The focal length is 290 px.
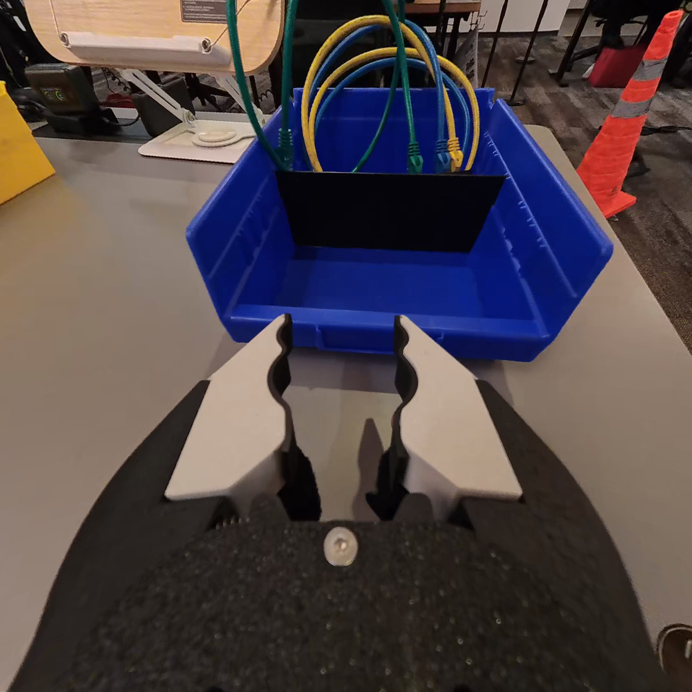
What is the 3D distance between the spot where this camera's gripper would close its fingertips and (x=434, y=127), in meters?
0.295

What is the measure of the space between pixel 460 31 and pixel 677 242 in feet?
6.926

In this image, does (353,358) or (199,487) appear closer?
(199,487)

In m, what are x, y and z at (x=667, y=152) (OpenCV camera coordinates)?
(2.198, -1.320, 1.986)

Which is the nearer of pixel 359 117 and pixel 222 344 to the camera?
pixel 222 344

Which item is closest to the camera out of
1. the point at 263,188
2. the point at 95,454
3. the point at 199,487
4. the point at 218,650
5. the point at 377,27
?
the point at 218,650

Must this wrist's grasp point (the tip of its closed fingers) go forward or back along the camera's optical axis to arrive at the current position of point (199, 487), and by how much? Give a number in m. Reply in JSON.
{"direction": "back", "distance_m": 0.090}

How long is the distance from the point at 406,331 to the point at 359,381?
0.336ft

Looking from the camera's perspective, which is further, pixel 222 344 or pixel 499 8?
pixel 499 8

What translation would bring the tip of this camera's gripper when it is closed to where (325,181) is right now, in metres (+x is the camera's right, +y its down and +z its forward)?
(-0.017, -0.127, 0.099)

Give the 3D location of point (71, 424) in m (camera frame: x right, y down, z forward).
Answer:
(-0.187, 0.053, 0.198)

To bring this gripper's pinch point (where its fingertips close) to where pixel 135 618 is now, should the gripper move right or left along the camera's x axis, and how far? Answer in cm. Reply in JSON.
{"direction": "left", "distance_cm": 3.0}

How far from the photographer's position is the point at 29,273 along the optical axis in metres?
0.296

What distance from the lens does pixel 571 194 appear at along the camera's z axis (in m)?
0.169

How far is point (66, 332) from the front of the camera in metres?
0.247

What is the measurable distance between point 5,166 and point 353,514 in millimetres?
593

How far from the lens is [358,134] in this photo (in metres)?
0.339

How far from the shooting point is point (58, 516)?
6.48 inches

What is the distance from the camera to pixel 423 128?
31.9cm

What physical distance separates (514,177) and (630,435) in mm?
202

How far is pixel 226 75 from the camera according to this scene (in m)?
0.388

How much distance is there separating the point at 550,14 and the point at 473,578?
7.060 meters

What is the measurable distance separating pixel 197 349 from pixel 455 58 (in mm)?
2565

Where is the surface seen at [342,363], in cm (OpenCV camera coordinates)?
(-0.3, 1.4, 22.3)

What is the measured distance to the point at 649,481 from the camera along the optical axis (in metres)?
0.169

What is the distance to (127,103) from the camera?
2044 mm

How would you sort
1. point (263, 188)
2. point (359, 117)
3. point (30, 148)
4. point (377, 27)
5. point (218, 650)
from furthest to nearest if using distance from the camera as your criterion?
point (30, 148) → point (359, 117) → point (377, 27) → point (263, 188) → point (218, 650)
